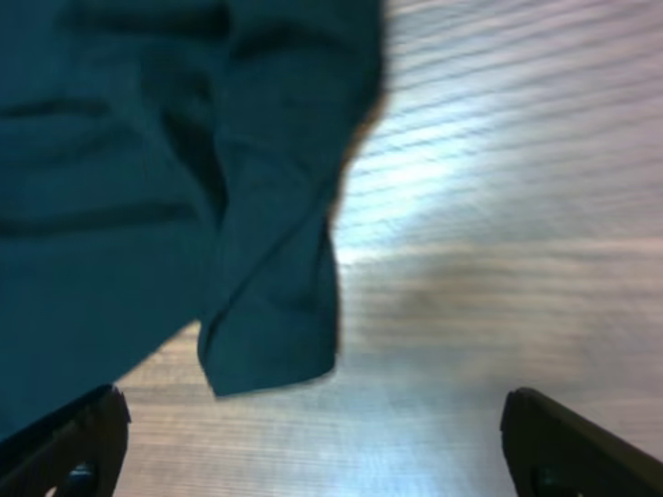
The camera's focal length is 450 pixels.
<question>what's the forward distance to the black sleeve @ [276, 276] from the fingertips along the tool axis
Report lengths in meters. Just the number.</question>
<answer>0.149</answer>
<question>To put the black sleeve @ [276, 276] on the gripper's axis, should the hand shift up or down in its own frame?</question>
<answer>down</answer>
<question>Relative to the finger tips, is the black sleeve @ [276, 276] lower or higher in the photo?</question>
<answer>higher</answer>
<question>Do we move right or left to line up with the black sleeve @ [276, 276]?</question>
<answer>left</answer>
